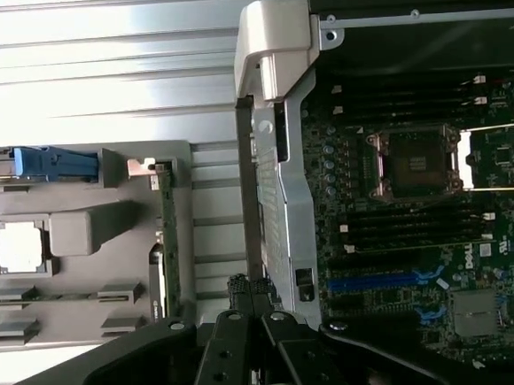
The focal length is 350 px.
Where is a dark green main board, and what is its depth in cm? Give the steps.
Location: (408, 158)
Edge pixels: (407, 75), (407, 334)
Size in the image = 334 - 75 = 259 px
True size ≈ 26.7 cm
Depth = focal length * true size / size in the image = 350 * 26.7 / 259 = 36.1 cm
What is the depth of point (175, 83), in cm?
36.6
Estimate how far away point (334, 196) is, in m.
0.354
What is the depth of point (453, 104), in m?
0.351
